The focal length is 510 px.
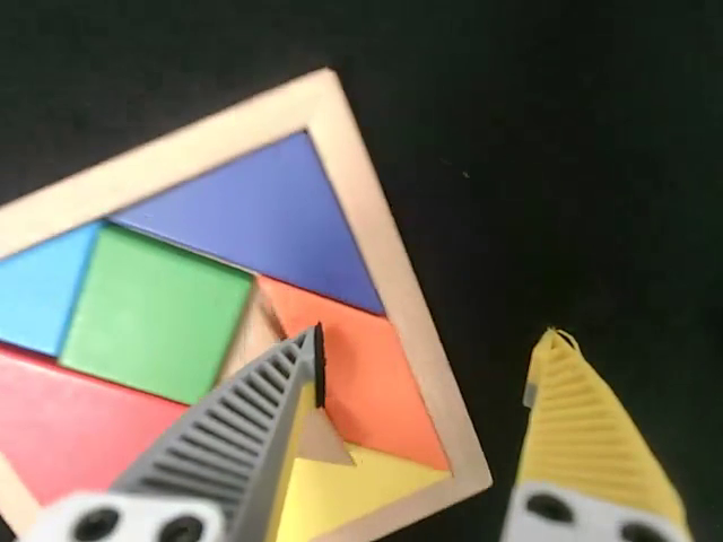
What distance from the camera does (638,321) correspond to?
15.1 centimetres

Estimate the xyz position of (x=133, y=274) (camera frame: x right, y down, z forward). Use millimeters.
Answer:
(-56, 1, 127)

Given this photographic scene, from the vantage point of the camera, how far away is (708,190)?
5.70 inches

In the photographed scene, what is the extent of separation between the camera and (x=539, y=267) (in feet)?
0.469

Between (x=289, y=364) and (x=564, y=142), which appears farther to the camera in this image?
(x=564, y=142)

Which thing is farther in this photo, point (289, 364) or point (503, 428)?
point (503, 428)

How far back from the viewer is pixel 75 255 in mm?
123

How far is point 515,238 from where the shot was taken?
0.140 metres

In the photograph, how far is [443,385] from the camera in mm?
144

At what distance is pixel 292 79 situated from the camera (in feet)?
0.407

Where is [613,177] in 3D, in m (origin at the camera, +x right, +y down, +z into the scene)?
(0.069, -0.025, 0.140)

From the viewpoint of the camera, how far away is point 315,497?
0.483ft

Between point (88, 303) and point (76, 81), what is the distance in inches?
2.05

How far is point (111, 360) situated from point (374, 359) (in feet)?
0.222

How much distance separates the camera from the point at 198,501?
0.075m

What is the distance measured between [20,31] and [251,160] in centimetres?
5.8

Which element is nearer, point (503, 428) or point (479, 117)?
point (479, 117)

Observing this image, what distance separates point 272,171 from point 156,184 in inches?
1.09

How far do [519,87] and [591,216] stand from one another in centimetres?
4.1

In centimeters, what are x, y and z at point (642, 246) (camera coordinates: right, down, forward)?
(8.0, -0.7, 14.6)

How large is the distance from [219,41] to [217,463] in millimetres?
93
